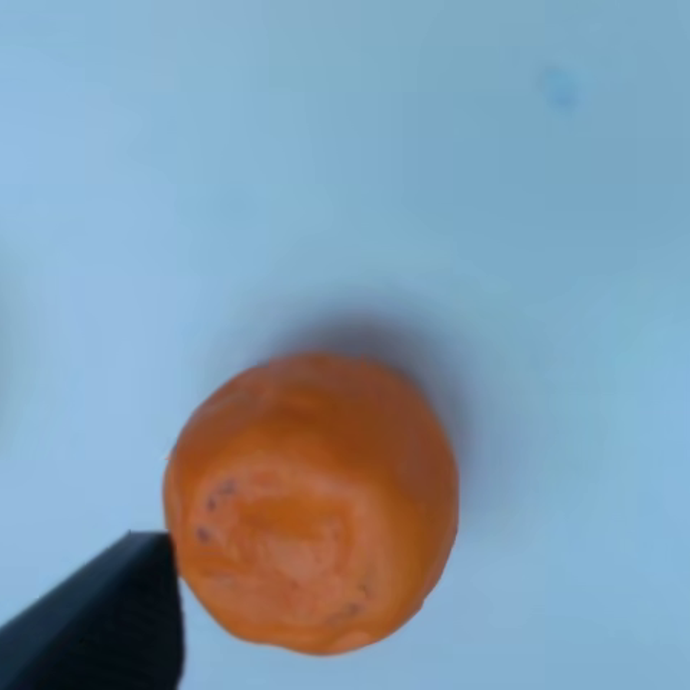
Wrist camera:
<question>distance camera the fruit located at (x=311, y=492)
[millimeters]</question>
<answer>179</answer>
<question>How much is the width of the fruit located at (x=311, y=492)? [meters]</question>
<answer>0.068</answer>
